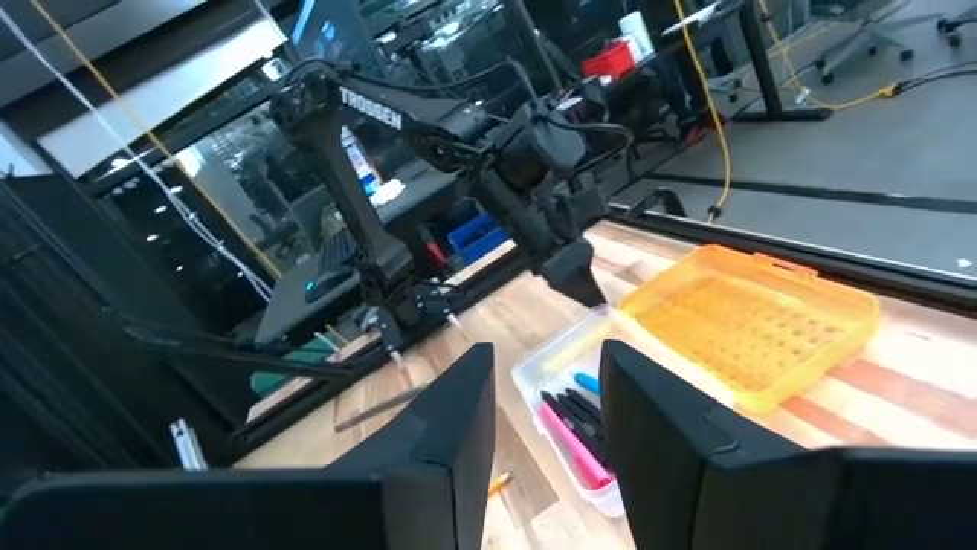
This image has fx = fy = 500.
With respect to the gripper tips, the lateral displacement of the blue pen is 7.5 centimeters right.
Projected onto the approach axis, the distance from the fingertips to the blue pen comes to 32.5 centimeters.
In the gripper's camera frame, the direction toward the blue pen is down.
